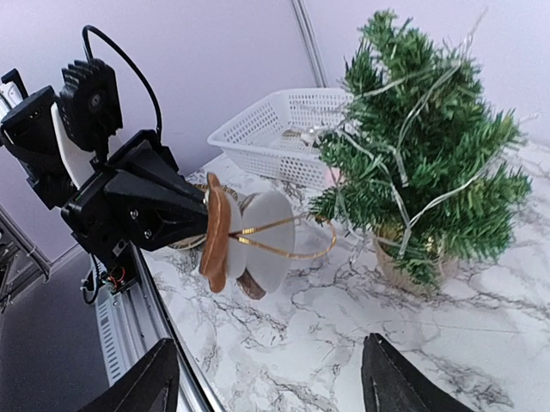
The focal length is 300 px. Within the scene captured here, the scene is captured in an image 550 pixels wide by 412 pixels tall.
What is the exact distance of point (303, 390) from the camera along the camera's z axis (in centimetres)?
27.9

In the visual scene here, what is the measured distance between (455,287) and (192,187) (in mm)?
322

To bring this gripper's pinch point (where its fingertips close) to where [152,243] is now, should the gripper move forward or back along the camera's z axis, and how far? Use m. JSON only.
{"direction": "forward", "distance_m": 0.111}

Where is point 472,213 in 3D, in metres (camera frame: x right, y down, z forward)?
(0.147, 0.007, 0.178)

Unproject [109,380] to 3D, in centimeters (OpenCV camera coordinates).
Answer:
(-24.2, 27.1, 35.3)

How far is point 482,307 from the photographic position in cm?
26.8

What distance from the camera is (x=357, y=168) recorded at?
0.207m

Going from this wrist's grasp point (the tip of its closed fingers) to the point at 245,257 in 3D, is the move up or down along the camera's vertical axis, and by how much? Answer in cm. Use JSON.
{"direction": "up", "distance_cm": 2.1}

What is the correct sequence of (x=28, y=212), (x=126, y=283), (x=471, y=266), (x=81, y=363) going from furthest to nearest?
1. (x=28, y=212)
2. (x=126, y=283)
3. (x=81, y=363)
4. (x=471, y=266)

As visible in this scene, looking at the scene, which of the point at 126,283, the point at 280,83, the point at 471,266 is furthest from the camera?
the point at 280,83

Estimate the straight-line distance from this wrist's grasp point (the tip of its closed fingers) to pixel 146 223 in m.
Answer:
0.140

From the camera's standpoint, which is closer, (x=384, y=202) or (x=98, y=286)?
(x=384, y=202)

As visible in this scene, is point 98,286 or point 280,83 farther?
point 280,83

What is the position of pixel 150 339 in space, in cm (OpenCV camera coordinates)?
(-17.9, 20.9, 39.9)

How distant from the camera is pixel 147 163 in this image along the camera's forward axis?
0.623 ft

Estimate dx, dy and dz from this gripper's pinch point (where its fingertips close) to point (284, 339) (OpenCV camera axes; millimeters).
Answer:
(19, 115, 245)

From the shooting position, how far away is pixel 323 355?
0.304 metres

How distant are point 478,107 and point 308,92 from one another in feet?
1.744

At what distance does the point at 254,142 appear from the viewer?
0.718 m

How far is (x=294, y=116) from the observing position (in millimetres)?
744

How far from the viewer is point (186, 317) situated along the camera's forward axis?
0.411 m

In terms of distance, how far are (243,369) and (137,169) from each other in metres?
0.267

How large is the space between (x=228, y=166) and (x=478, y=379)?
66.4 centimetres

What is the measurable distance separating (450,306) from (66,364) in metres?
0.613

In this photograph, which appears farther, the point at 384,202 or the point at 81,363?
the point at 81,363

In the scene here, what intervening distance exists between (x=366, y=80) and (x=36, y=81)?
0.713 meters

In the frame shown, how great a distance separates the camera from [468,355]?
0.775 ft
